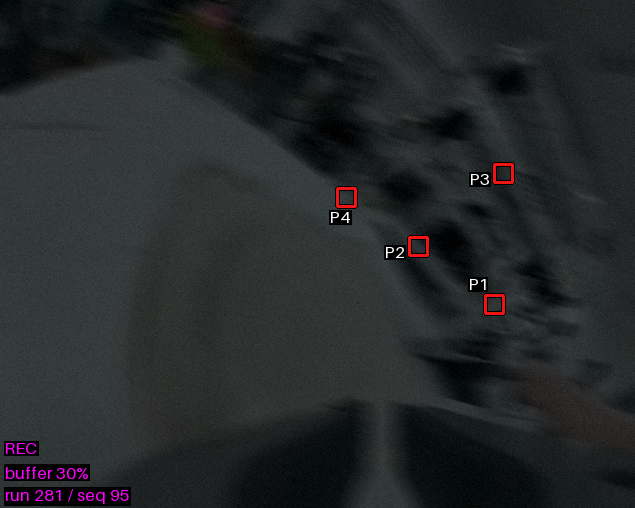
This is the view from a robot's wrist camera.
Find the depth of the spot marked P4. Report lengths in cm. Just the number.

65

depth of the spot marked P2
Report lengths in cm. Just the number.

158

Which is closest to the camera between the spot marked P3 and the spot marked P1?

spot marked P3

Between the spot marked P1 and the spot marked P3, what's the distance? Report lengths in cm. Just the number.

163

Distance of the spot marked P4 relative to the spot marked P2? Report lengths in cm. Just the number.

113

